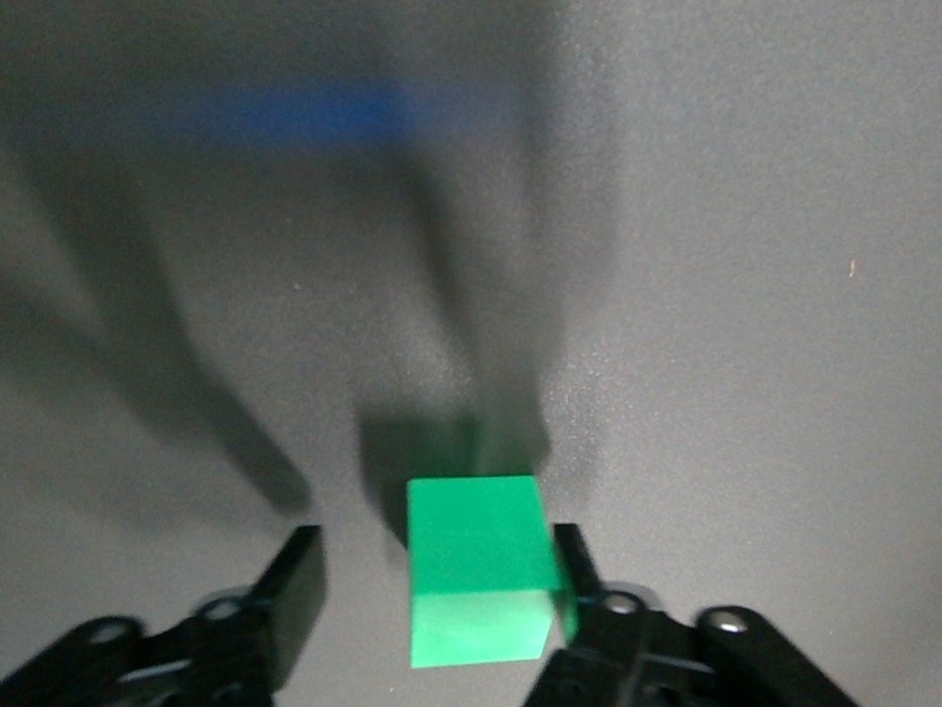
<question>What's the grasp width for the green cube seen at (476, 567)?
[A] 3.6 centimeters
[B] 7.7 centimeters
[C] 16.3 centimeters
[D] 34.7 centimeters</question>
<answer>[A]</answer>
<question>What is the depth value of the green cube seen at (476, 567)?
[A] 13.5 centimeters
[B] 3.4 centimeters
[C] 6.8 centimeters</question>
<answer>[A]</answer>
